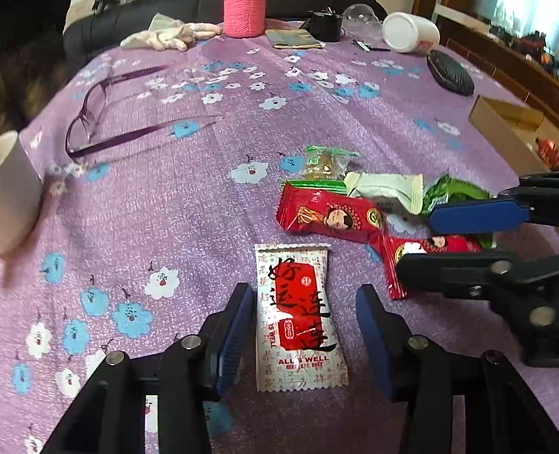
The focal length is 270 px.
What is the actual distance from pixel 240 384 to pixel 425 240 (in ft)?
0.390

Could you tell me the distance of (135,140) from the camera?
0.685 feet

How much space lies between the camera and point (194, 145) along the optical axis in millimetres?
203

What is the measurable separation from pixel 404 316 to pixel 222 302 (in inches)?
3.69

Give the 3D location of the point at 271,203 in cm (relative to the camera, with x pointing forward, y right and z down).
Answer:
(16.8, -0.5, -1.5)

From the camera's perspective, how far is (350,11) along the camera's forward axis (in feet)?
1.293

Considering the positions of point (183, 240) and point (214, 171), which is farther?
point (214, 171)

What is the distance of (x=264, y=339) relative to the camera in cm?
11.4

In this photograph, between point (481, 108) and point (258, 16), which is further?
point (258, 16)

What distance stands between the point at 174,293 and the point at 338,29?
1.674 ft

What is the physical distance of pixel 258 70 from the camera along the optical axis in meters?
0.293

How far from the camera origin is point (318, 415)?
0.096 m

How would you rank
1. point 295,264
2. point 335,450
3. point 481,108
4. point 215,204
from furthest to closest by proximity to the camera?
point 481,108
point 215,204
point 295,264
point 335,450

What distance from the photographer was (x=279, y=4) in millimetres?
1021

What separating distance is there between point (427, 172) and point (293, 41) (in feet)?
1.128

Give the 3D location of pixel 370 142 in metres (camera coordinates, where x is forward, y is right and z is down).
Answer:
(0.204, 0.074, -0.070)

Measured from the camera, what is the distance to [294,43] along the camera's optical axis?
370mm

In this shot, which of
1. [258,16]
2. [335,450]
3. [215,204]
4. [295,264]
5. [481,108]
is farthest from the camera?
[258,16]

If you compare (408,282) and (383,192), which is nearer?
(408,282)

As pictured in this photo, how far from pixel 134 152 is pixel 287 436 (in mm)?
225

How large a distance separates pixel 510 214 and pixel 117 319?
0.699ft

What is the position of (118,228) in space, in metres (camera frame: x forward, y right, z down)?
(0.153, -0.106, 0.002)

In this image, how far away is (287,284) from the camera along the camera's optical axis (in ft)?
0.416
